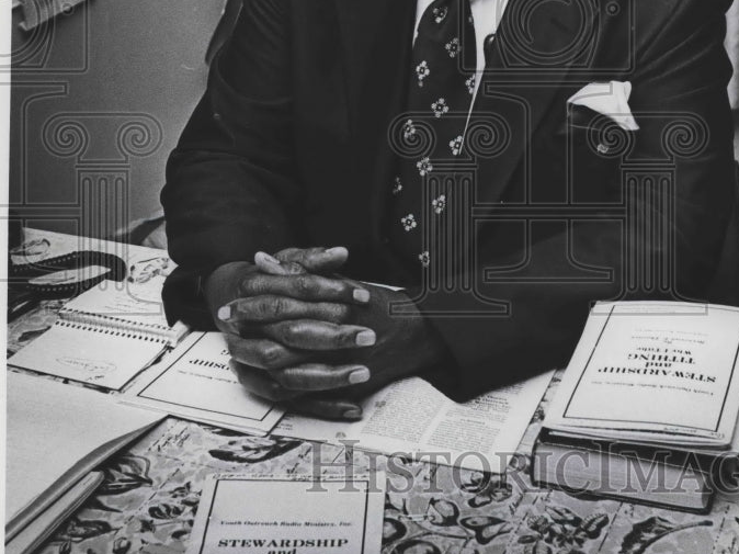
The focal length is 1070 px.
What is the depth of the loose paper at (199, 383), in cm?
107.0
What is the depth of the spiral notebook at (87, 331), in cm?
115.8
